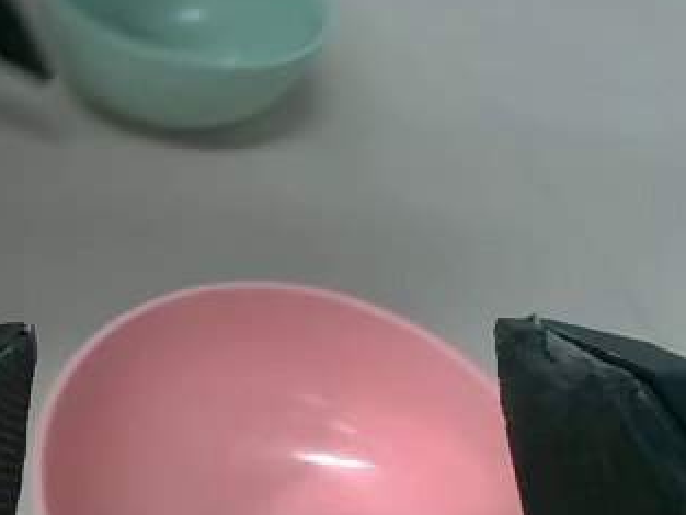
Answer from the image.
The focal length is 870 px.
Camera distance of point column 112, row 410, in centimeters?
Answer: Around 22.1 cm.
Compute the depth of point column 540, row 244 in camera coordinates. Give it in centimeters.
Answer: 40.0 cm or so.
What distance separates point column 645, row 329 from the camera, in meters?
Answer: Close to 0.383 m.
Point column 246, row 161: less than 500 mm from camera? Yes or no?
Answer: Yes.
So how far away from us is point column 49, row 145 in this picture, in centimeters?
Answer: Depth: 33.0 cm.
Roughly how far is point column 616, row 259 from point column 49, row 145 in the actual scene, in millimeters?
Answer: That's roughly 254 mm.
